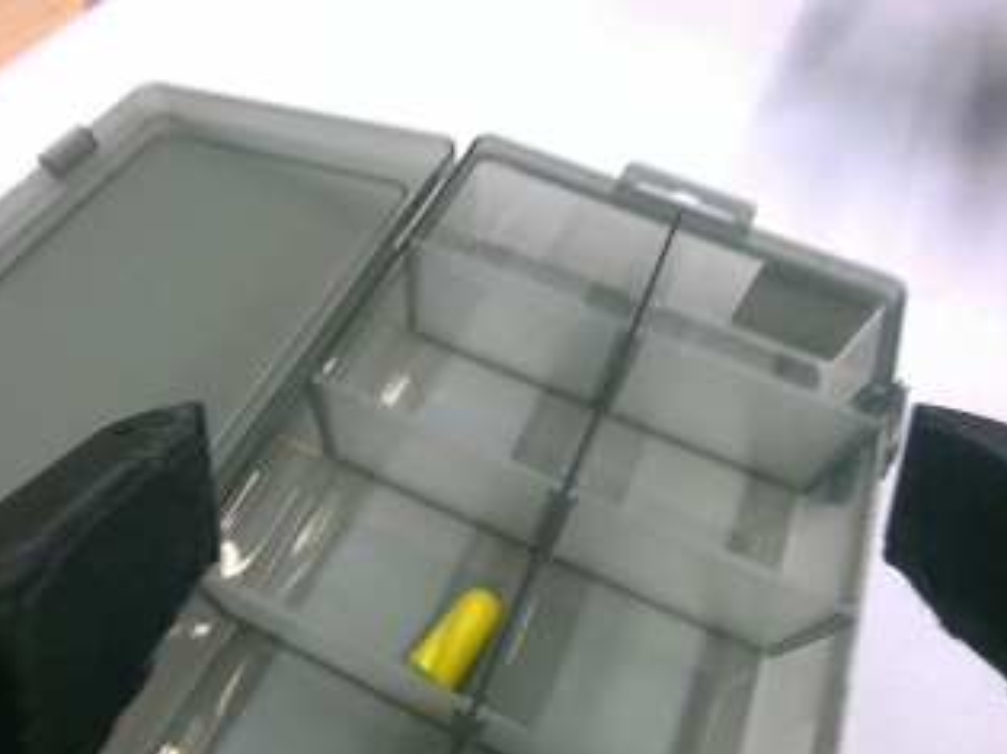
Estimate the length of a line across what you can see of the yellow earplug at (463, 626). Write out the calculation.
Real size ≈ 2.4 cm
Edge pixels: (431, 676), (489, 588)
Size in pixels = sqrt((489 - 431)^2 + (676 - 588)^2) = 105 px
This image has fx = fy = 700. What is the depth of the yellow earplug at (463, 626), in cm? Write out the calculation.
Distance = focal length * real size / size in pixels = 700 * 2.4 / 105 = 16.0 cm
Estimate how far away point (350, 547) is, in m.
0.183
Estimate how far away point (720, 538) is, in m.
0.192
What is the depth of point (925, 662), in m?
0.180
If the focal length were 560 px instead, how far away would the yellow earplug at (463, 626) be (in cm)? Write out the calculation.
Distance = focal length * real size / size in pixels = 560 * 2.4 / 105 = 12.8 cm
